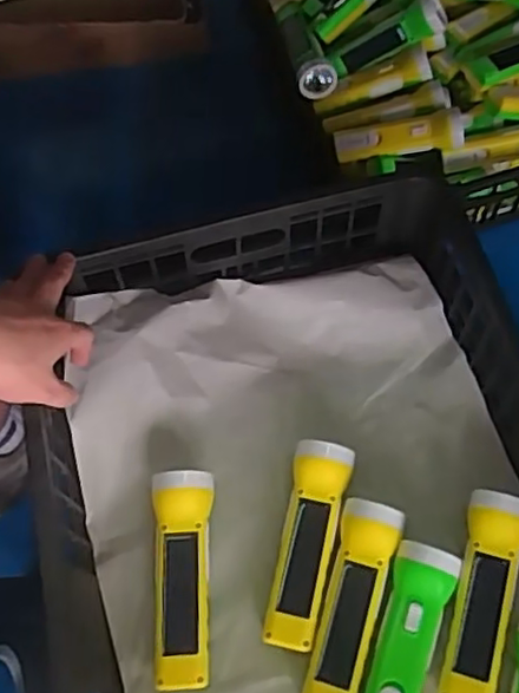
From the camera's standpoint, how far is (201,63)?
3.974 feet

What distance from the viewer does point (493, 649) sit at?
0.578 m

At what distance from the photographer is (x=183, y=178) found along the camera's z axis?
145.9 cm

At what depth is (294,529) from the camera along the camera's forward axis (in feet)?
2.096

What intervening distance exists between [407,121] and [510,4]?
26.4 centimetres

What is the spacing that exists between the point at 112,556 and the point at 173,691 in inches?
4.65

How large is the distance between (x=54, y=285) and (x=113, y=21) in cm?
70.3

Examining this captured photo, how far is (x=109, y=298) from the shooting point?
0.686 meters

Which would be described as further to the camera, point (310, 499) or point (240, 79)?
point (240, 79)

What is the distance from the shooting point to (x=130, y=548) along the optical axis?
65.2 centimetres

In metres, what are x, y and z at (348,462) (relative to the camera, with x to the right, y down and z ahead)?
(0.077, 0.100, 0.642)

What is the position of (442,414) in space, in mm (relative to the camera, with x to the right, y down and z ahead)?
(172, 64, 690)

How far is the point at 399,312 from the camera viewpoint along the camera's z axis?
0.722 m

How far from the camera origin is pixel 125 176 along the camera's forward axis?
1.427 m

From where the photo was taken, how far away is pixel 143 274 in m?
0.682

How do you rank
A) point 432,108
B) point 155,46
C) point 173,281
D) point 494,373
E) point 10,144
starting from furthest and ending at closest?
point 10,144
point 155,46
point 432,108
point 173,281
point 494,373

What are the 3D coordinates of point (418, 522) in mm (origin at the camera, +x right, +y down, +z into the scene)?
(145, 160, 677)

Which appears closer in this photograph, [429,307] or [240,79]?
[429,307]

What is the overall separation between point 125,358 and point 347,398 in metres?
0.213

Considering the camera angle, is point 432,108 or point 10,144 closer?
point 432,108

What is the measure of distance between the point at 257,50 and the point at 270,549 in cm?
83.9

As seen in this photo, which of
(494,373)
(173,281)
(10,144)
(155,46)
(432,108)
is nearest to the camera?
(494,373)

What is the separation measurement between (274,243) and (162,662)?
36.6 cm
